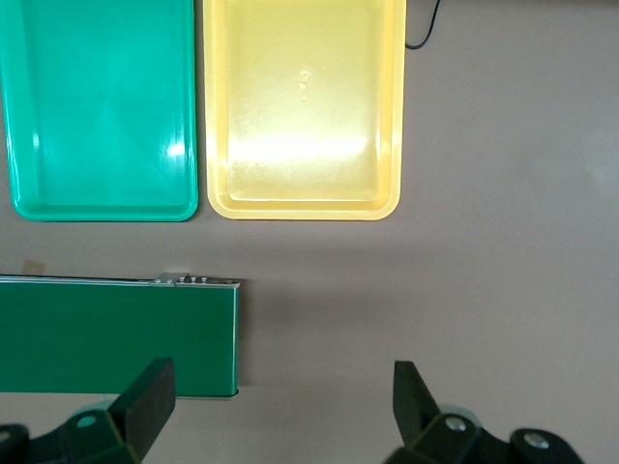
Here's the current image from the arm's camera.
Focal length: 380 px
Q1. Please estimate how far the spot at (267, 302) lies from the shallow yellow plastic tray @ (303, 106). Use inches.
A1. 11.3 inches

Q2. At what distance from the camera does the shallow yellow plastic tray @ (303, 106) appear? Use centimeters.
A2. 52.4 centimeters

